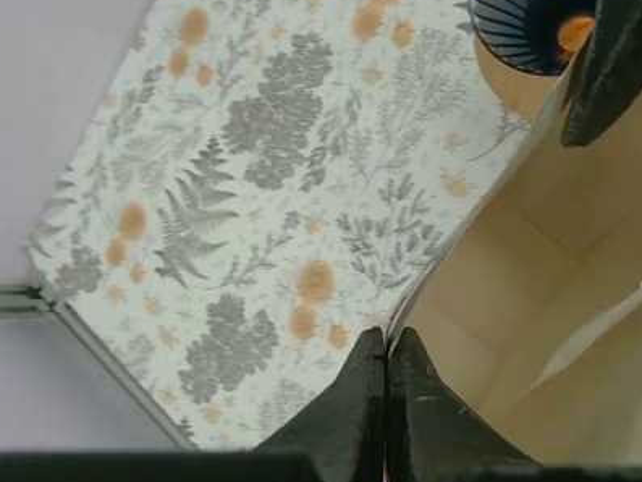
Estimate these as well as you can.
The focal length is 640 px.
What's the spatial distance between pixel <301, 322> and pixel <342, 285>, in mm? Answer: 55 mm.
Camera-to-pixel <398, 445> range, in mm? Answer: 81 mm.
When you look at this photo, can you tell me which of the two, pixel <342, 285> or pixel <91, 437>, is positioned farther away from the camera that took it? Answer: Pixel <91, 437>.
